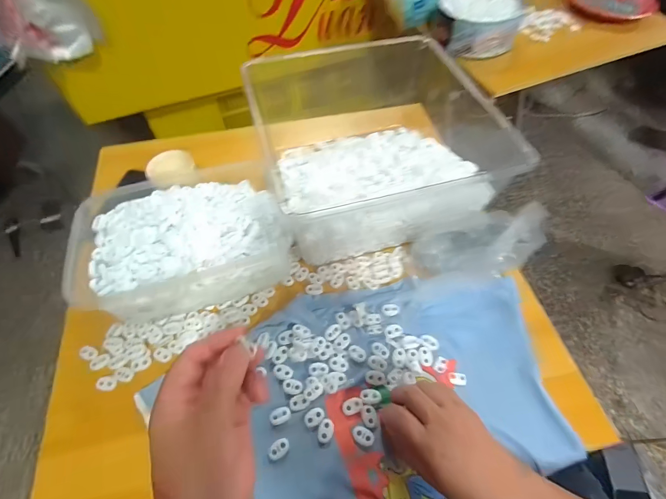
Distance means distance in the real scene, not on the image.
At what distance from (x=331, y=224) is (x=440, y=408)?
221 millimetres

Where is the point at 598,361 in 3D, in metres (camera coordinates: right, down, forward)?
(0.736, 0.309, 0.911)

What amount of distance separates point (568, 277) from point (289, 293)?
97.5 cm

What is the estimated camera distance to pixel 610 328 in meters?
0.951

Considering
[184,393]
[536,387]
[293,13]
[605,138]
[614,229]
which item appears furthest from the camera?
[605,138]

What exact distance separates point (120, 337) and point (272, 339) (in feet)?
0.603

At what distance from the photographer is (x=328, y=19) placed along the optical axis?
3.325 feet

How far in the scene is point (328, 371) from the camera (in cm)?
37.8

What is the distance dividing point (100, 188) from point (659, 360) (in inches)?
55.24

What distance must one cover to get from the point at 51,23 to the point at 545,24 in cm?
115.8

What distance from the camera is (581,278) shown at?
1.016 metres

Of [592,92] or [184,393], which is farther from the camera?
[592,92]

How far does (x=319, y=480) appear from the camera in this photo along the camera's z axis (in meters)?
0.334

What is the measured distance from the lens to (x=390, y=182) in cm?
43.9

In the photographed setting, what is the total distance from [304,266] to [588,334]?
0.941 meters

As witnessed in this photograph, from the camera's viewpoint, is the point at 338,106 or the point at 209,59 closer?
the point at 209,59

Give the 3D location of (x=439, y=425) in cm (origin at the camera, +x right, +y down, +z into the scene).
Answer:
(9.6, 16.0, 29.9)

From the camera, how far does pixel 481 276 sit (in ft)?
1.377

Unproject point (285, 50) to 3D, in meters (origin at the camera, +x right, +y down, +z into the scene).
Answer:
(-0.150, -0.621, 1.028)

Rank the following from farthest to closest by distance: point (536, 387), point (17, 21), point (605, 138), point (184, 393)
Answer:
point (605, 138)
point (17, 21)
point (536, 387)
point (184, 393)

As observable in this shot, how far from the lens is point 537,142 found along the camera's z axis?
4.714 ft

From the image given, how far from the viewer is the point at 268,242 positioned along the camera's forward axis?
0.407 m

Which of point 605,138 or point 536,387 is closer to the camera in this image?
point 536,387
